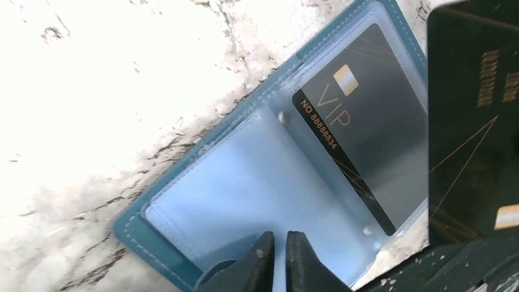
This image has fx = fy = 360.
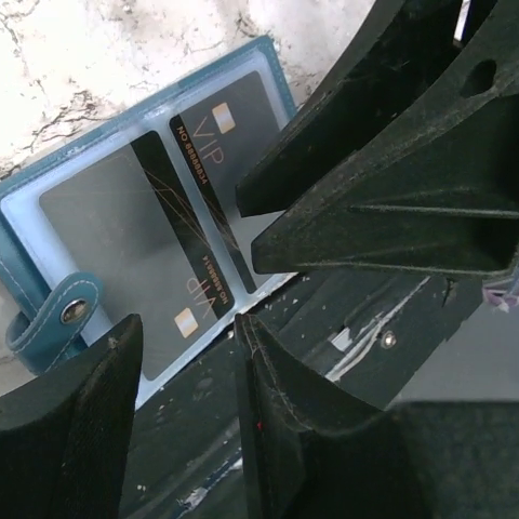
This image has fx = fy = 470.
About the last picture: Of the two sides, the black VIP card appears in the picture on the left.
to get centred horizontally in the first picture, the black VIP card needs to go left.
